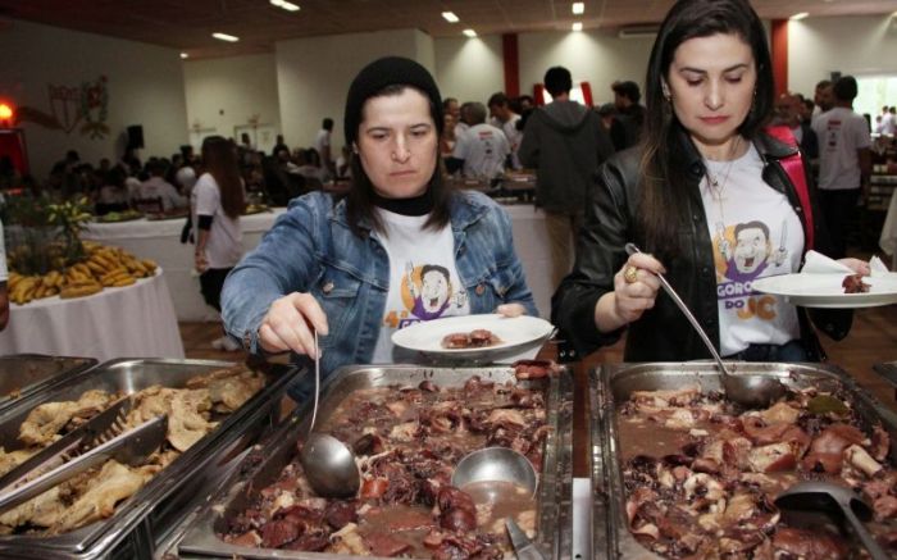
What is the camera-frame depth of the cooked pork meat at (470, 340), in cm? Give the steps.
Edge pixels: (441, 344), (499, 338)
True size parallel to the image plane ≈ 12.9 cm
Size in pixels = √((499 - 441)² + (344 - 338)²) = 58 px
Focal length ≈ 710 px
Distance = focal length · true size / size in pixels = 710 · 12.9 / 58 = 157.9 cm
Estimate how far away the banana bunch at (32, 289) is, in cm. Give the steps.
Edge pixels: (8, 286), (64, 283)
True size parallel to the image plane ≈ 26.2 cm
Size in pixels = √((64 - 8)² + (286 - 283)²) = 56 px
Distance = focal length · true size / size in pixels = 710 · 26.2 / 56 = 332.2 cm
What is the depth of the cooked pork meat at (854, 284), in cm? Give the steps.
Edge pixels: (842, 285), (870, 285)
True size parallel to the image plane ≈ 5.7 cm
Size in pixels = 870 - 842 = 28 px
Distance = focal length · true size / size in pixels = 710 · 5.7 / 28 = 144.5 cm
